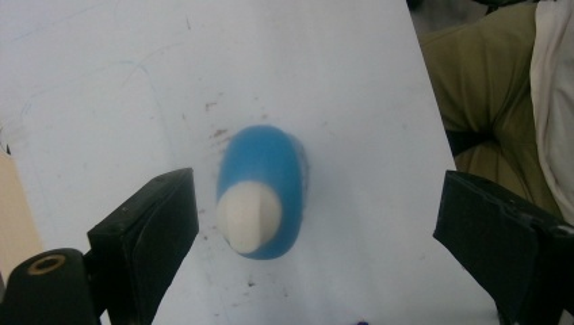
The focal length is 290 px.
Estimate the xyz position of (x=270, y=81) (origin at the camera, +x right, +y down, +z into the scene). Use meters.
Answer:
(-0.020, -0.092, 0.334)

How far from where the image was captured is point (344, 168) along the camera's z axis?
33.1 centimetres

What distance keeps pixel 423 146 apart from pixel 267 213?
0.793 feet

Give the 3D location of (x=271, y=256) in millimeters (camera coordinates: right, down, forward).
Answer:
(-9, 54, 169)

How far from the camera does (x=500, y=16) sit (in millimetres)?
415

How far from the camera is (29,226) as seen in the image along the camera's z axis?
0.375 m

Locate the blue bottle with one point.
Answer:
(263, 194)

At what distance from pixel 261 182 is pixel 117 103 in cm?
28.7

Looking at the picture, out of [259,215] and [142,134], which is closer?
[259,215]

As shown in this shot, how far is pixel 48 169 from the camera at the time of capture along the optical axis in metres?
0.364

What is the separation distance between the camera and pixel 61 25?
353mm

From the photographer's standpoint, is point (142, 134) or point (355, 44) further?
point (142, 134)

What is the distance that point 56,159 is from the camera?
1.189 feet

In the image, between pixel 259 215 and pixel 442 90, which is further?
pixel 442 90

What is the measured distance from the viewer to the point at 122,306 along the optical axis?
0.065m

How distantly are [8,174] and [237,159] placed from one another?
1.260 feet

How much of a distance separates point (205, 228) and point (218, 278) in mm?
62

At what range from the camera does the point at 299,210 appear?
179mm
